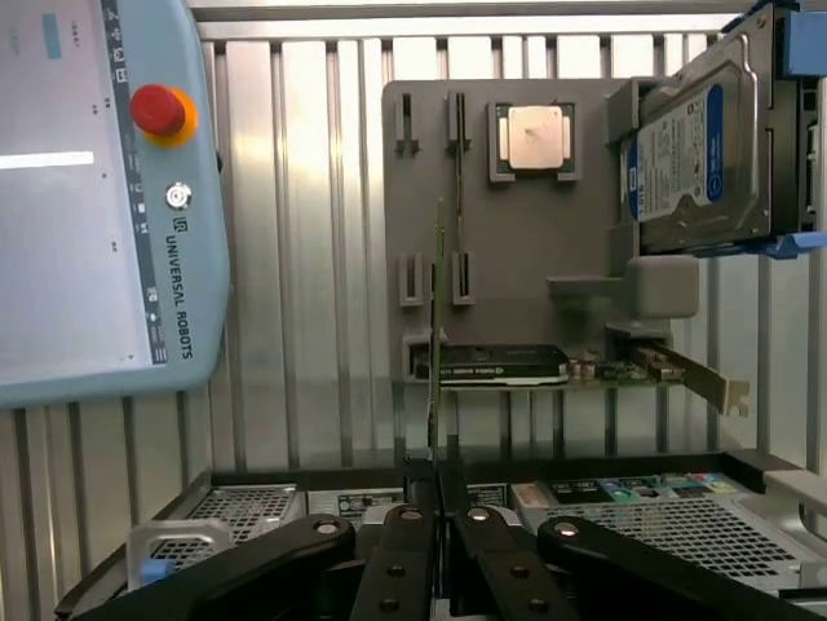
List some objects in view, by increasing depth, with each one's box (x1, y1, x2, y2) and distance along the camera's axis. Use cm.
- gray plastic holder board: [0, 0, 229, 408], 33.1 cm
- CPU processor: [496, 104, 574, 173], 35.1 cm
- gray plastic holder board: [382, 79, 624, 379], 36.6 cm

